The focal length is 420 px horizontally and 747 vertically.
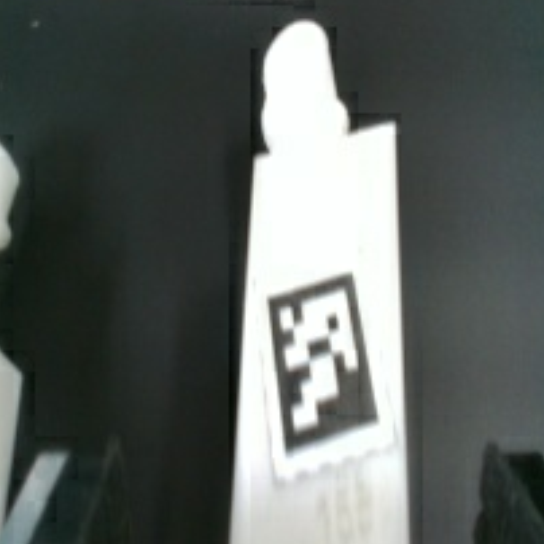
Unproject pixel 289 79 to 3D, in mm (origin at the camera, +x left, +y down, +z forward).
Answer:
(-5, -29, 114)

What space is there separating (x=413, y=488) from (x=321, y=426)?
0.046 m

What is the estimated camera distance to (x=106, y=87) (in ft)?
0.464

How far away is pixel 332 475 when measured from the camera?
0.276 ft

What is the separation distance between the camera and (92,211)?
0.132m

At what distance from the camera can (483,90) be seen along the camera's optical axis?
147mm

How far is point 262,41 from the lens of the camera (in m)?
0.148

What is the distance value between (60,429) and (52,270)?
0.027 m

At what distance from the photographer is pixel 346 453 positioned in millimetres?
85

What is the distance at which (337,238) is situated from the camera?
0.316 feet

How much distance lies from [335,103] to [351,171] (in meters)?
0.017

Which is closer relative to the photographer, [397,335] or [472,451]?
[397,335]

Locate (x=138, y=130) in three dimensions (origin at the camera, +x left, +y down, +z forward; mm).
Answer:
(43, -26, 138)

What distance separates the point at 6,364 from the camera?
10.9 cm

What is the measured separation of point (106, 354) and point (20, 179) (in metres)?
0.044

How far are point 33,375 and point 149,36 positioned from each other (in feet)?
0.235

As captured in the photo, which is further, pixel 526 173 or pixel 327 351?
pixel 526 173

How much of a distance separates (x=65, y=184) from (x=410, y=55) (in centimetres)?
11.7

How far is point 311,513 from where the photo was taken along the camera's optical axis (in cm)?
8.2

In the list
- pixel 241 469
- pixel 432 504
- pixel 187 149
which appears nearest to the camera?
pixel 241 469

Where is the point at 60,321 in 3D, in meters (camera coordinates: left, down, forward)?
(0.061, 0.008, 0.124)

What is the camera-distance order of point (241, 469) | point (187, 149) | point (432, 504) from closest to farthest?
point (241, 469), point (432, 504), point (187, 149)

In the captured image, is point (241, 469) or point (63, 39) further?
point (63, 39)
